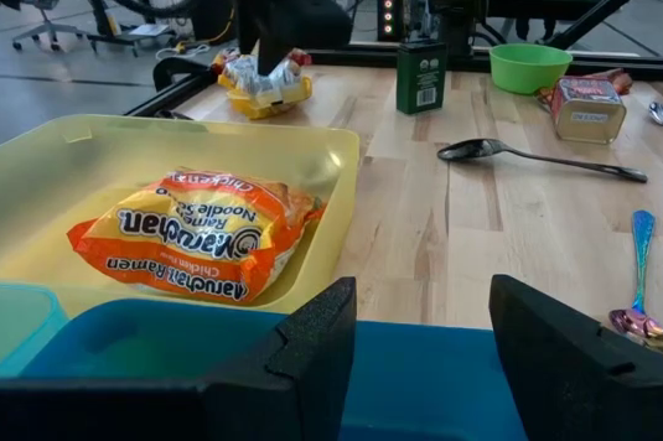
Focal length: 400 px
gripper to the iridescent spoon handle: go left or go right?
right
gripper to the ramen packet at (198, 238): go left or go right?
left
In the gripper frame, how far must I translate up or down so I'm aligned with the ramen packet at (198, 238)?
0.036 meters down
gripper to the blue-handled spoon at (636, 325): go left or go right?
right
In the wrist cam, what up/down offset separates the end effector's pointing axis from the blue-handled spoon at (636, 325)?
0.083 meters down
